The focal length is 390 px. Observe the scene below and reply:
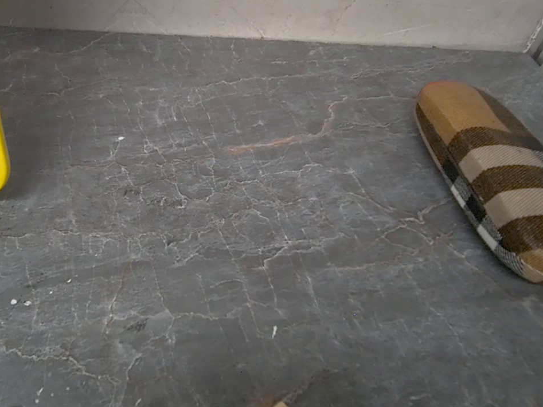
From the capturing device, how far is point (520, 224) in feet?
0.717

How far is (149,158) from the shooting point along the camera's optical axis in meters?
0.267

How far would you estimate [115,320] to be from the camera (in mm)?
188

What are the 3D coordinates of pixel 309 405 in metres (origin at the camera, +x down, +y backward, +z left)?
(0.085, -0.176, -0.016)

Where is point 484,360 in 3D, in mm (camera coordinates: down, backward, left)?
(71, -201, -102)

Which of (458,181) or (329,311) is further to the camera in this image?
(458,181)

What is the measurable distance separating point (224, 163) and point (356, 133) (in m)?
0.107

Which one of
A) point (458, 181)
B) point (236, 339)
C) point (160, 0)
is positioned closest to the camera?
point (236, 339)

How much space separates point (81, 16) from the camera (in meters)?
0.403

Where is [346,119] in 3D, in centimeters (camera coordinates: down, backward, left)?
(-6.3, -31.9, -5.7)

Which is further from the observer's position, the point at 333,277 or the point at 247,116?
the point at 247,116

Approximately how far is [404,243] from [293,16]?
0.923ft

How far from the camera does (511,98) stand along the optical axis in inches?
14.18

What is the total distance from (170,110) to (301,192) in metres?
0.128

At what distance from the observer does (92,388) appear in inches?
6.57

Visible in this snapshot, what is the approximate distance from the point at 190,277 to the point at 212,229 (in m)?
0.034

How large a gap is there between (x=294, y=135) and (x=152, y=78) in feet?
0.454

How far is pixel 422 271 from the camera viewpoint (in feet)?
0.756

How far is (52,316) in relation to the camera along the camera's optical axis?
185 mm

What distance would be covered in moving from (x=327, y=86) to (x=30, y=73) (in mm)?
264

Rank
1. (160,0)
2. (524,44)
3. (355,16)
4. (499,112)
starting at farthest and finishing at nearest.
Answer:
(524,44), (355,16), (160,0), (499,112)

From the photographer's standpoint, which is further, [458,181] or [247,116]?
[247,116]

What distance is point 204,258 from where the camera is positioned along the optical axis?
21.9 cm
